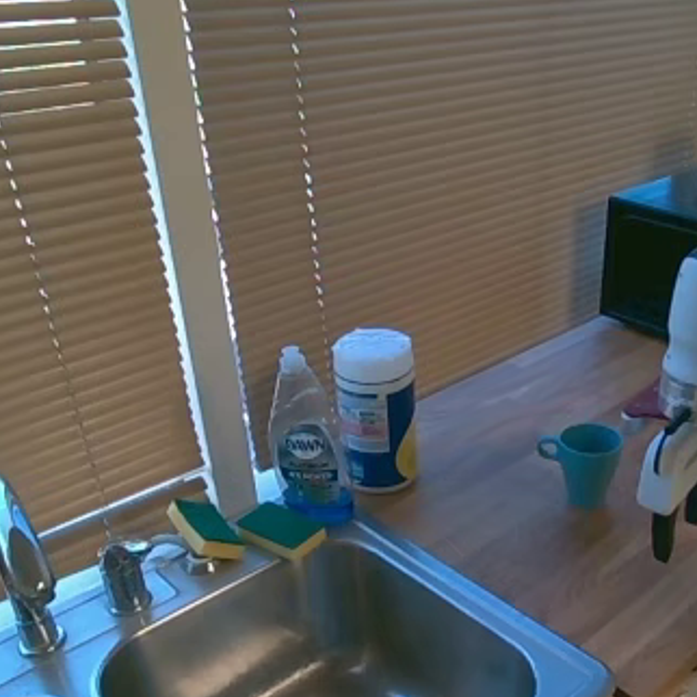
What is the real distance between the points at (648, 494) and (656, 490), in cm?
1.1
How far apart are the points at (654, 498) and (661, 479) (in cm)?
2.4
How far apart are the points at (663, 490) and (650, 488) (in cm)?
1.4
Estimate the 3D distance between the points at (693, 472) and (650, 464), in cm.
7.4
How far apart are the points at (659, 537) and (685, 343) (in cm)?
22.9
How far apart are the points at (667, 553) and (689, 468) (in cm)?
11.6
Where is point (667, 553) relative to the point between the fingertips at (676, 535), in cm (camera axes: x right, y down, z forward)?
-2.1, 1.4, -4.4
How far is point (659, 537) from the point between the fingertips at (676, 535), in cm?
5.9
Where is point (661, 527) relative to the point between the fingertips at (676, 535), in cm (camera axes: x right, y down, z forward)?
-3.3, -1.6, -6.2
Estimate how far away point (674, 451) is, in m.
0.850
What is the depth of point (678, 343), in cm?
85.2
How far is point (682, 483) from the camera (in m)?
0.891
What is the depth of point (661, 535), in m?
0.948
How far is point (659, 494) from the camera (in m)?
0.868
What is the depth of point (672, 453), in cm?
85.0
